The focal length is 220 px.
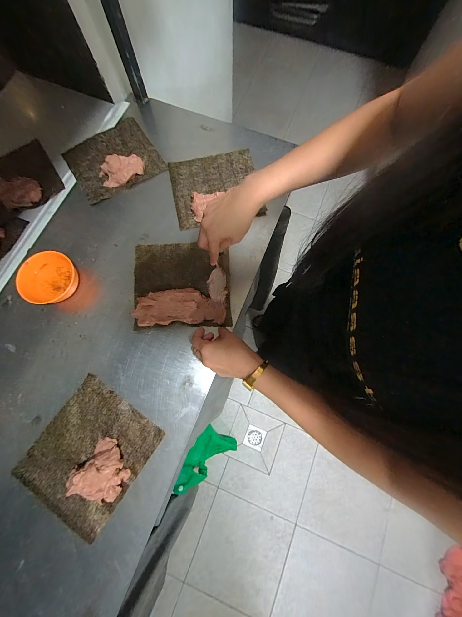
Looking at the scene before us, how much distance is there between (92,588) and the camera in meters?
0.34

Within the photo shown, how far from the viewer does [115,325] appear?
17.77 inches

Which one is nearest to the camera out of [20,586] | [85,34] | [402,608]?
[20,586]

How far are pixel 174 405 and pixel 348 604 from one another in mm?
1430

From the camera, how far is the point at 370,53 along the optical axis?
1743 millimetres

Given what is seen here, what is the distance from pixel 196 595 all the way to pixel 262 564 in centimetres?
31.1

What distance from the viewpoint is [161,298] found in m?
0.46

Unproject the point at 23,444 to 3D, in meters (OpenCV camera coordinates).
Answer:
(-0.367, 0.241, 0.398)

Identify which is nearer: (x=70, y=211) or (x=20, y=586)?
(x=20, y=586)

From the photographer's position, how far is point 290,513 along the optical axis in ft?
3.50

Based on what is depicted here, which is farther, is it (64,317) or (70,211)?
(70,211)

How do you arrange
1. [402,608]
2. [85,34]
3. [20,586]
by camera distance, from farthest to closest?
[402,608]
[85,34]
[20,586]

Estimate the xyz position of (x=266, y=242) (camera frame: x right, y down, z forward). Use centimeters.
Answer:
(7.8, -14.6, 50.0)

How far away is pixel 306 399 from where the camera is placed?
31.0 cm

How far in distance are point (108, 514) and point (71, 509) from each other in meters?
0.06

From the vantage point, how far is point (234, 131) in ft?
1.87

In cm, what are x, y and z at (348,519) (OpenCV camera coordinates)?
(55.2, 99.3, 106.0)

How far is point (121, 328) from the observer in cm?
44.9

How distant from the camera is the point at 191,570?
1007 millimetres

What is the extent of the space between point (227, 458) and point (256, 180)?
1.22 m

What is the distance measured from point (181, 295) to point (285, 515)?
1234mm

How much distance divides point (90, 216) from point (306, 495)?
1419mm

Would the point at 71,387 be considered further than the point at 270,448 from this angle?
No
